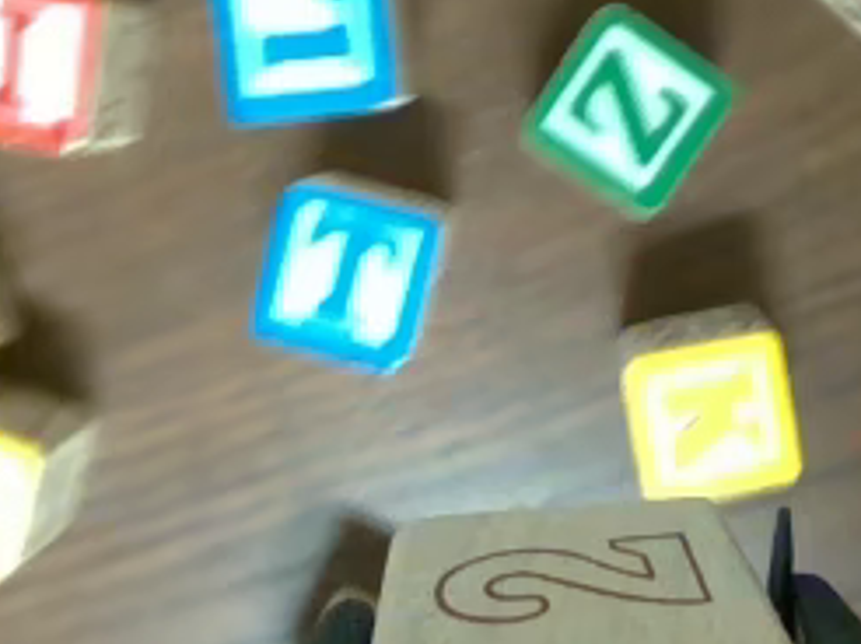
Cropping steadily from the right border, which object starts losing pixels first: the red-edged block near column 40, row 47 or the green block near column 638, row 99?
the green block
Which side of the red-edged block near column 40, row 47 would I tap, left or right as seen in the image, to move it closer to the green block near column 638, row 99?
left
